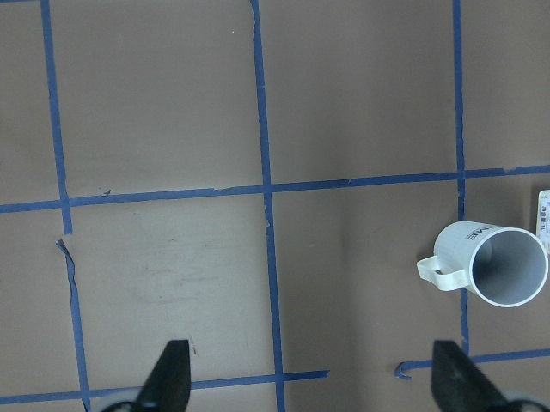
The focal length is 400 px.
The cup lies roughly 0.396 m from the fingertips.
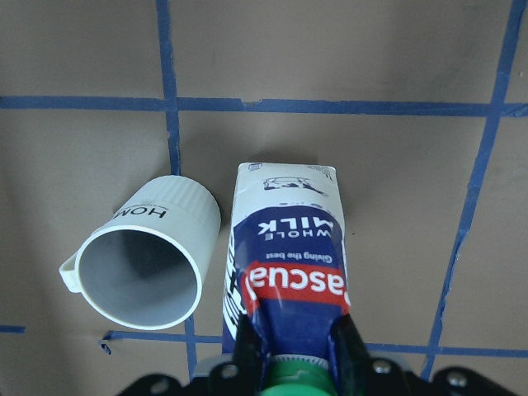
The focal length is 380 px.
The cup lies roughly 0.185 m from the fingertips.
